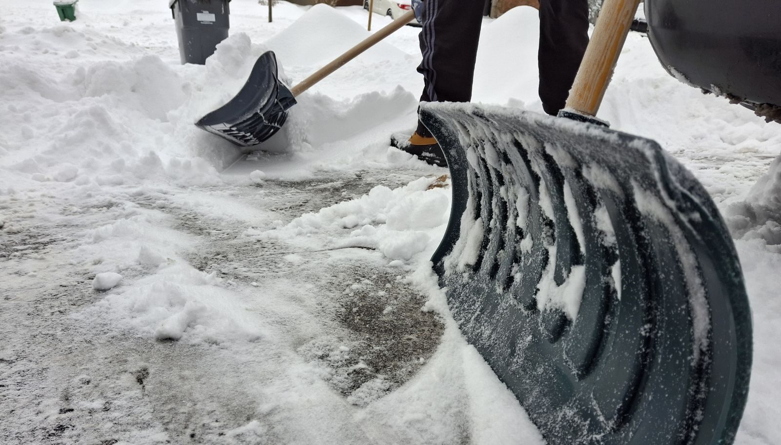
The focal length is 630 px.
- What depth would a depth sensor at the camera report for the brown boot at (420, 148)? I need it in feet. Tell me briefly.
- 9.2 feet from the camera.
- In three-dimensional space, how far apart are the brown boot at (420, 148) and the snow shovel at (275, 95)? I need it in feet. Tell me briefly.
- Around 2.2 feet, point to point.
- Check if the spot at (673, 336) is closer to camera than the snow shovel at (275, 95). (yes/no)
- Yes.
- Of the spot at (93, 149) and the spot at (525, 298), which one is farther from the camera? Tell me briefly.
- Farther: the spot at (93, 149)
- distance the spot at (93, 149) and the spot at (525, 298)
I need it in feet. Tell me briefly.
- Just about 6.1 feet.
